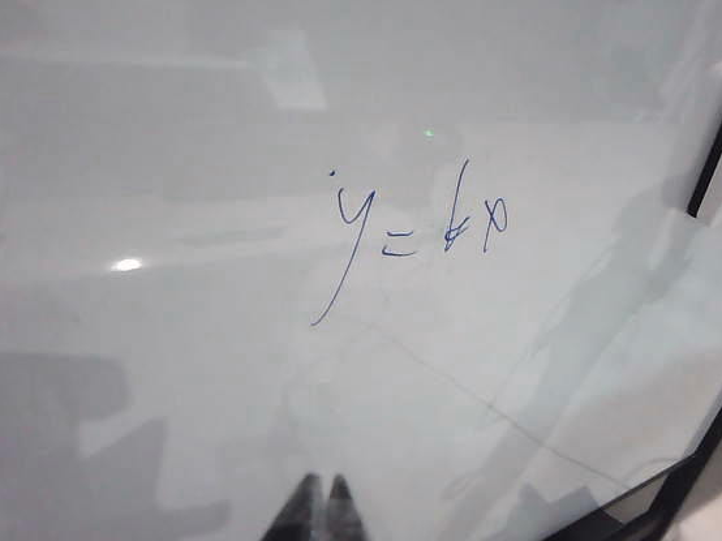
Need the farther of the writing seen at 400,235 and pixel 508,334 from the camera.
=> pixel 508,334
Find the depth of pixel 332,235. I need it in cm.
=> about 28.6 centimeters
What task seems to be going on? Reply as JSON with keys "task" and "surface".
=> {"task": "writing on or wiping a board", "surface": "whiteboard"}
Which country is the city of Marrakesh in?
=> Morocco
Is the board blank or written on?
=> The board has some writing on it.
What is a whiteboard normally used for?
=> Writing and drawing with markers
